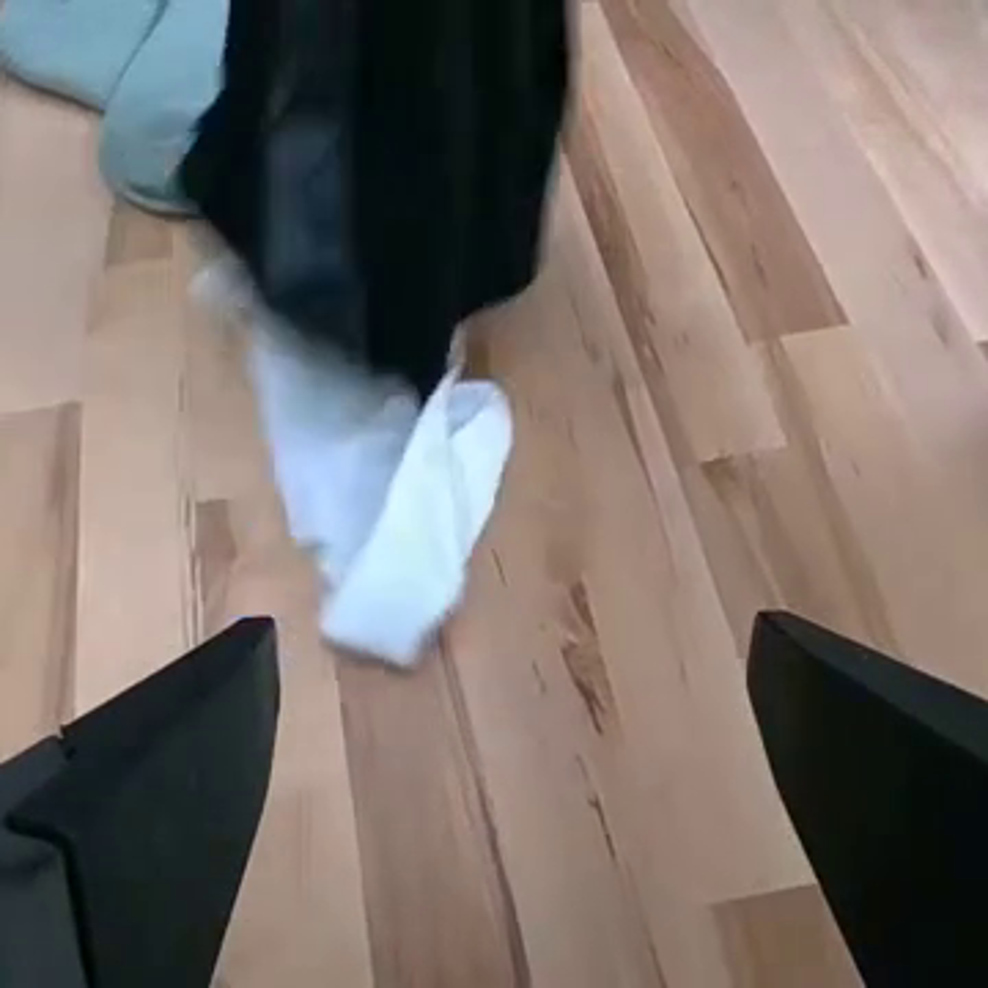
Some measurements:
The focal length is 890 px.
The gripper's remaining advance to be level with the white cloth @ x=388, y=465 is 0.209 m.
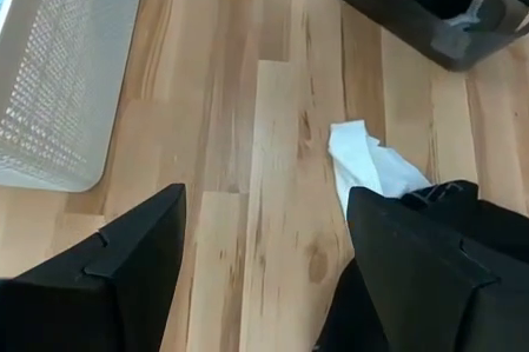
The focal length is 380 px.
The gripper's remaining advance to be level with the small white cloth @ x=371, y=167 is 0.221 m.
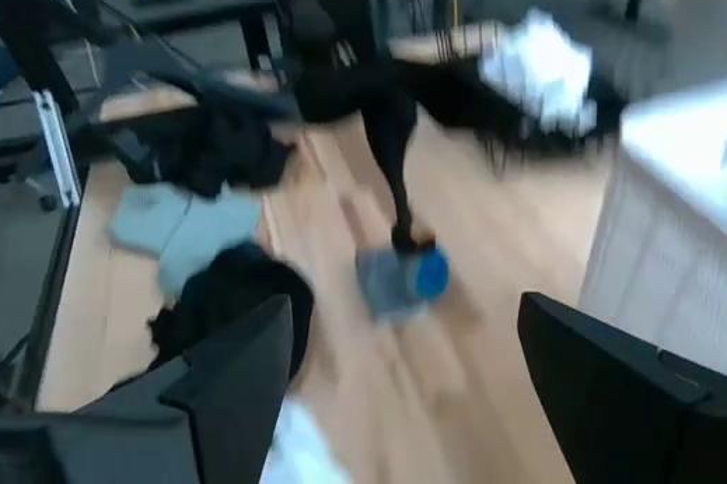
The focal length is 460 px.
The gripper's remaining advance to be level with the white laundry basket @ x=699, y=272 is 0.114 m.
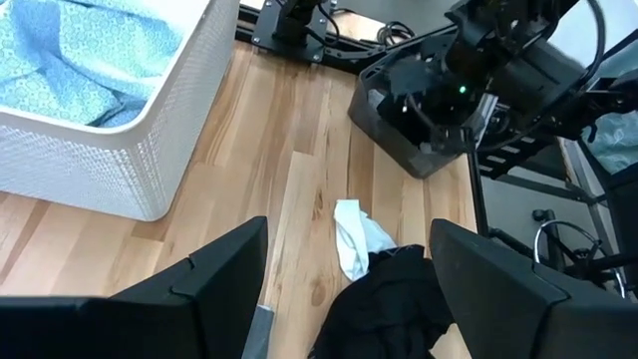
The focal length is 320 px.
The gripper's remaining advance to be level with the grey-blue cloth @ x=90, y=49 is 0.233 m.
